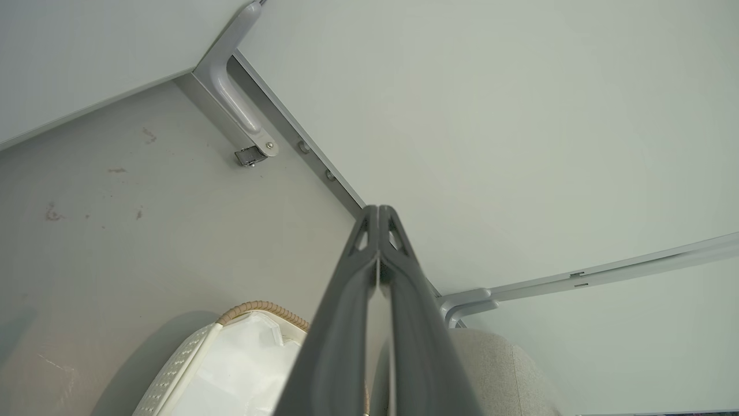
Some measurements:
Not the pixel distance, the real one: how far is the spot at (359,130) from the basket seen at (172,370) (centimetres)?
roughly 51.8 centimetres
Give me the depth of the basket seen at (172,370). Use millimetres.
I'd estimate 290 millimetres.
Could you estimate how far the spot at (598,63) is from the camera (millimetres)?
I'd say 450 millimetres.
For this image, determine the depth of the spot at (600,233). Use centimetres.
About 65.7 centimetres.
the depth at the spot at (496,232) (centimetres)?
That's 72.5 centimetres.
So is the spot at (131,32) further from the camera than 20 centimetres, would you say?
Yep.
